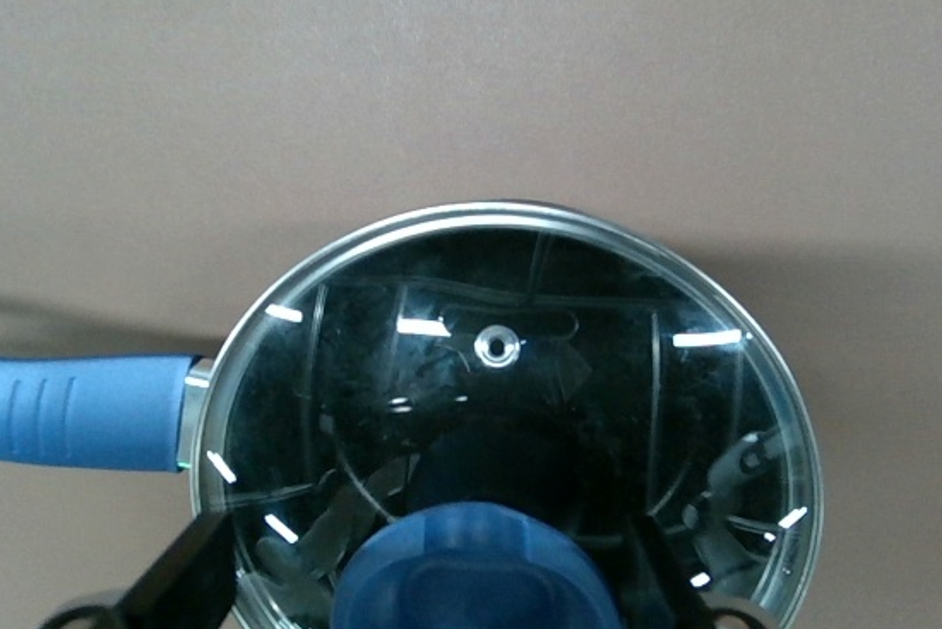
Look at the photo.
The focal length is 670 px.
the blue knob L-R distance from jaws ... Right by 1 centimeter
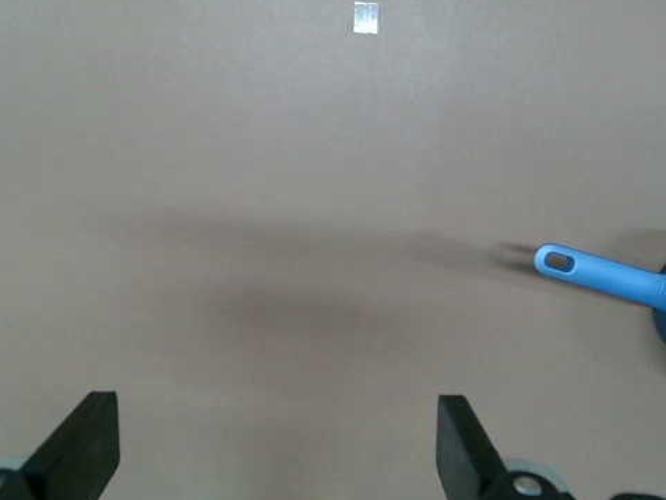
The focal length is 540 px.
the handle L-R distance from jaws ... Right by 27 centimeters
